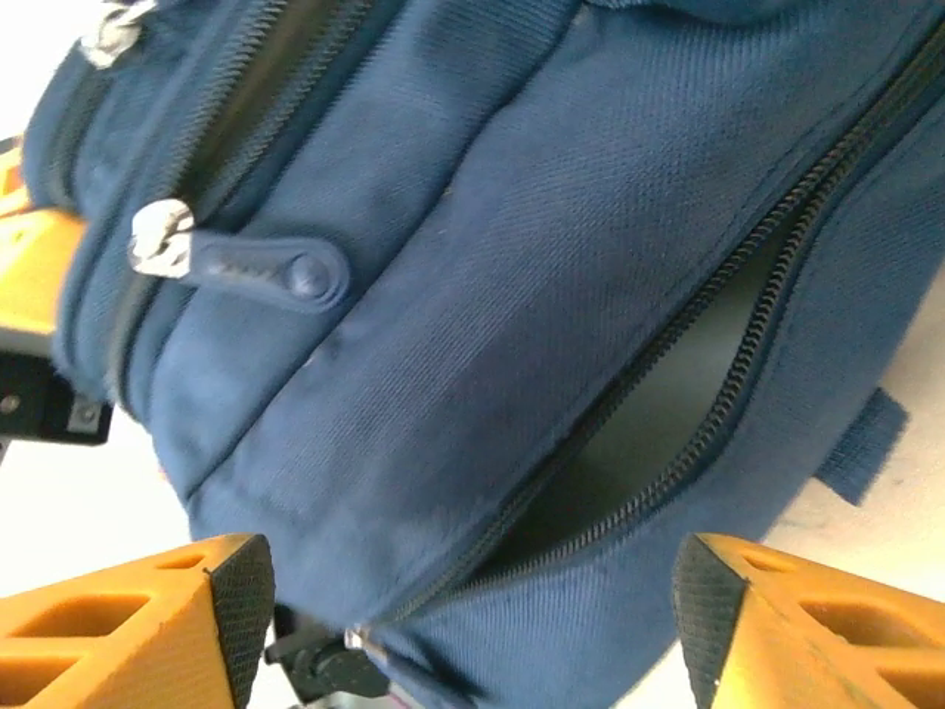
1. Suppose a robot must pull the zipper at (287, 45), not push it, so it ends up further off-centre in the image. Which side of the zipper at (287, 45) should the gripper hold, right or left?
Left.
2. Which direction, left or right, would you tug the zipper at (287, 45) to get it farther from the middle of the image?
Left.
